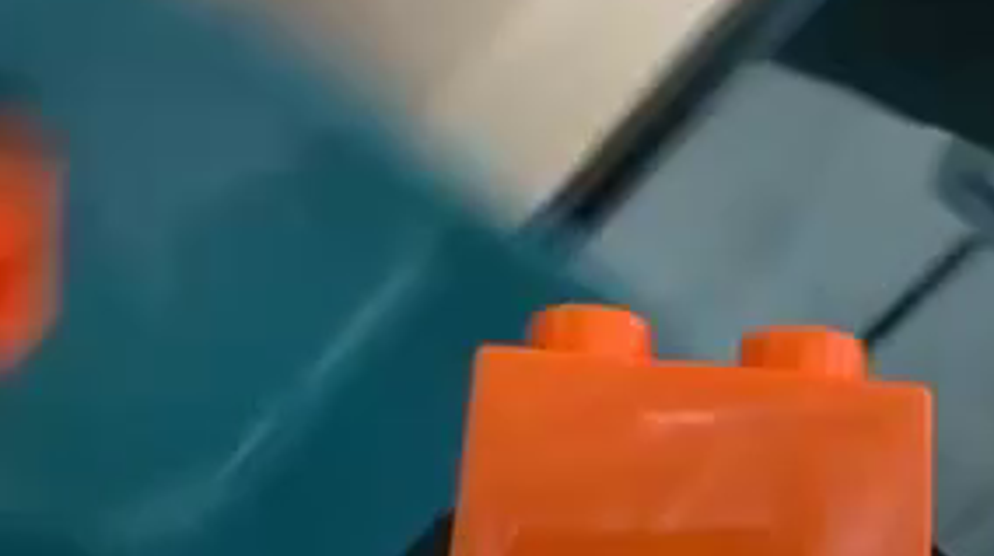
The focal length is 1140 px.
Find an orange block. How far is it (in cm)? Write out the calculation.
Pixel: (698, 498)
Edges: (465, 470), (928, 517)
Size in pixels = sqrt((928 - 465)^2 + (517 - 470)^2) = 465 px
Real size ≈ 3.1 cm
Depth = focal length * real size / size in pixels = 1140 * 3.1 / 465 = 7.6 cm
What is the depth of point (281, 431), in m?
0.262
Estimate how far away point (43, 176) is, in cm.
20.7
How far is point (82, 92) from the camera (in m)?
0.202
